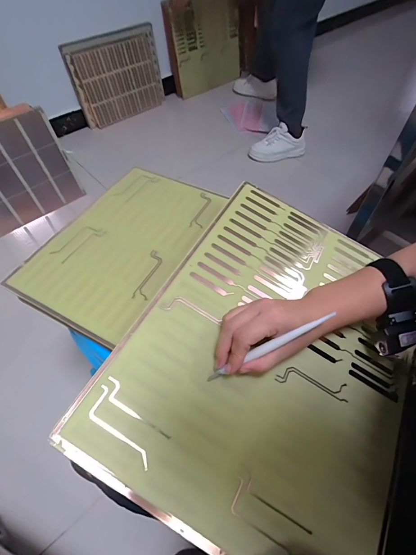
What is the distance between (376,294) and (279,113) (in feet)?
4.153

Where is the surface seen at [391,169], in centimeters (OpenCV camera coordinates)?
(77.2, -45.7, 123.7)

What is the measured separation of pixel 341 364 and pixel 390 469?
11.8cm

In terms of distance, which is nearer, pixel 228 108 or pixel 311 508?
pixel 311 508

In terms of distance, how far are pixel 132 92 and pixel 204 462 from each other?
1745 mm

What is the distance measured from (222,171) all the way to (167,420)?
1.599 m

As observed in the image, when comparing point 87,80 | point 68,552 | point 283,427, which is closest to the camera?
point 283,427

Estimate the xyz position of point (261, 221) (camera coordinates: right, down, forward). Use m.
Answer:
(0.082, -0.085, 0.449)

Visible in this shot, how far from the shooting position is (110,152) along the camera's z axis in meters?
1.500

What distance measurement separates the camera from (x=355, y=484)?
0.307 metres

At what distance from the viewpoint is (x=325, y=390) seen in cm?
34.4

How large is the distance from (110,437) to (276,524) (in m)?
0.176

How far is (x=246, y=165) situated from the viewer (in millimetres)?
1616

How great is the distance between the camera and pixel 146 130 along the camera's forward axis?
1.574 meters

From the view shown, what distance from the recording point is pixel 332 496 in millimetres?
296

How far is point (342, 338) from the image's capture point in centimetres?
38.1

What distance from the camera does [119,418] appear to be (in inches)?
11.24

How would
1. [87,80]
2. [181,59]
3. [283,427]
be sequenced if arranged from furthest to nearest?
1. [181,59]
2. [87,80]
3. [283,427]

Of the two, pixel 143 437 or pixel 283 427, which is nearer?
pixel 143 437

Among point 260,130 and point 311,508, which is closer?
point 311,508

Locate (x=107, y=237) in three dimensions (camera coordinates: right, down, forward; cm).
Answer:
(-16.4, -6.5, 47.8)

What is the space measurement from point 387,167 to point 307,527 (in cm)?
134.8

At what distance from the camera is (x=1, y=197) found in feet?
3.507
